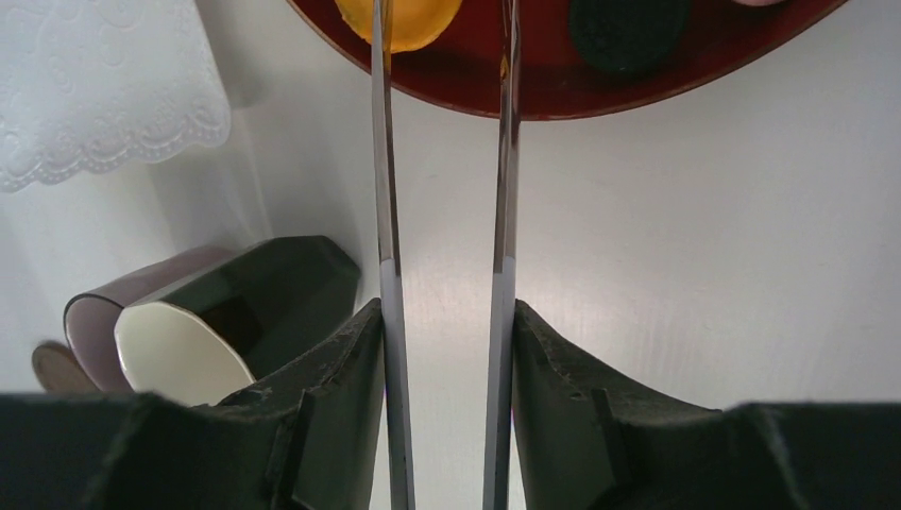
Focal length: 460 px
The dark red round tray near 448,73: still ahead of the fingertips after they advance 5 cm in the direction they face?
Yes
